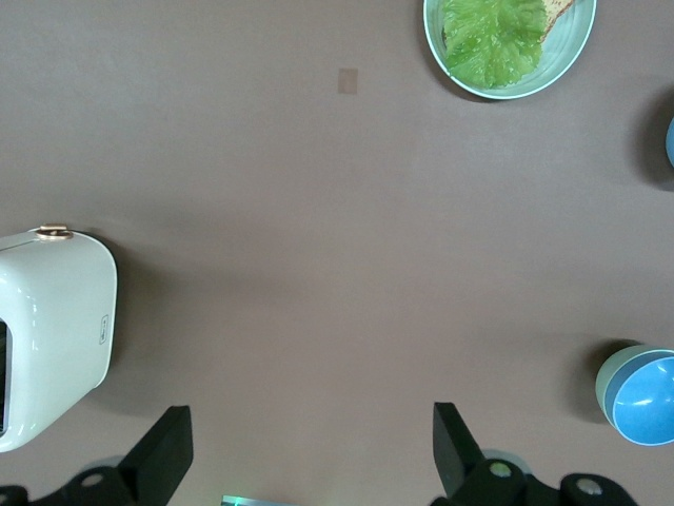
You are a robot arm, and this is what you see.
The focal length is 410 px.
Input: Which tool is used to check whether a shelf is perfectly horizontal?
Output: A spirit level
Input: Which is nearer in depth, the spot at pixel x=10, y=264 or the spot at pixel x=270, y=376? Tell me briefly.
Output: That would be the spot at pixel x=10, y=264.
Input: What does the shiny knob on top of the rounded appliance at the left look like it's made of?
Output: Copper-coloured metal
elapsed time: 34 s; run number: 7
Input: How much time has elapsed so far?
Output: 34 s
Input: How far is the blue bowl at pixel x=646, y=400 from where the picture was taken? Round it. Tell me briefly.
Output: Close to 57 centimeters.
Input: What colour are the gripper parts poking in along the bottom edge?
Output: Black
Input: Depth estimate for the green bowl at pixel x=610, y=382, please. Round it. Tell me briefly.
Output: The green bowl at pixel x=610, y=382 sits about 54 centimeters away.
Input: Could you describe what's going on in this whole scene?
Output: A plain grey-brown surface is seen from above, with a glossy rounded appliance at the left and a dish of food at the top right. Cups or bowls sit near the right edge, and dark gripper parts reach in from the bottom. The middle of the surface is mostly empty.
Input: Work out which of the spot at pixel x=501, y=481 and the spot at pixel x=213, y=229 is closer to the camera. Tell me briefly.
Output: The spot at pixel x=501, y=481, it seems.
